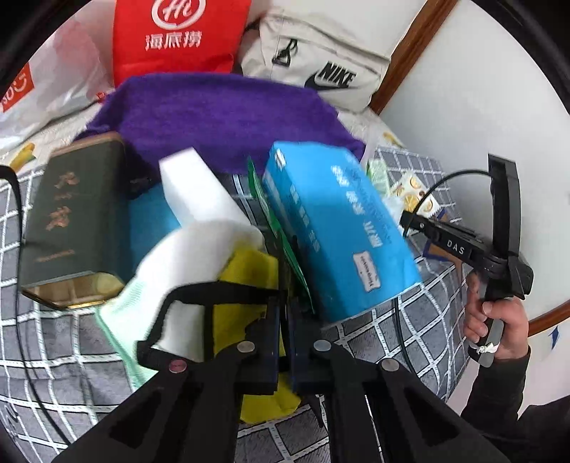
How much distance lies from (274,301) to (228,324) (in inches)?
1.04

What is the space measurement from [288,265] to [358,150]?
0.697 ft

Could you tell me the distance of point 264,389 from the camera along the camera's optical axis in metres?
0.06

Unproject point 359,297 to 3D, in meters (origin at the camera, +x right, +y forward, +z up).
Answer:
(0.049, 0.130, -0.031)

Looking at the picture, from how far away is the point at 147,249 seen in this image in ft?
0.51

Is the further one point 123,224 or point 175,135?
point 175,135

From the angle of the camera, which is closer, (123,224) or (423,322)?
(123,224)

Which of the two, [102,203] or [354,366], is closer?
[354,366]

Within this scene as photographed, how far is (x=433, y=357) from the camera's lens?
17.2 cm

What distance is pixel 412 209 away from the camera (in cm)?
23.4

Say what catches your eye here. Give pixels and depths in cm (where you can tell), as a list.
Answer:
- white towel [171,277]: 8.9 cm
- thin green packet [275,220]
- tilted blue tissue pack [338,227]: 14.9 cm
- dark green tin [71,220]
- white foam block [192,185]: 13.3 cm
- yellow cloth [249,281]: 11.0 cm

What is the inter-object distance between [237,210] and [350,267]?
0.08 metres

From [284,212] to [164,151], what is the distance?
0.12 metres

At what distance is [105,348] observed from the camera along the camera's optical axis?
10.6 cm

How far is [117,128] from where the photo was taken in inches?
7.28

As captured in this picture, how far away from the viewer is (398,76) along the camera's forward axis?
469 millimetres

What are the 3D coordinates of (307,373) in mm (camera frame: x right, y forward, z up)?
(9, 66, -43)

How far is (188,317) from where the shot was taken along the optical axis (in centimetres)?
9.1
